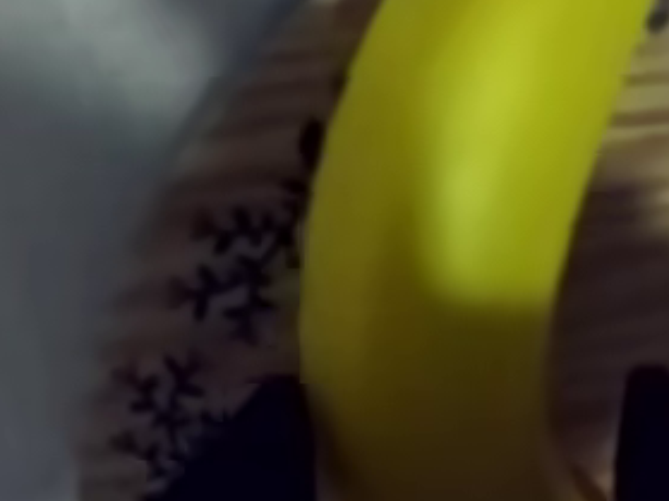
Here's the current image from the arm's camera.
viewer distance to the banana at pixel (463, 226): 10.7 cm
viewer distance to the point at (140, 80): 15.2 cm
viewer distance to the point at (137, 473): 16.4 cm
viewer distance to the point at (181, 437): 16.0 cm
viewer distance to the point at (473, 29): 10.2 cm
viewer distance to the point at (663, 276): 15.1 cm
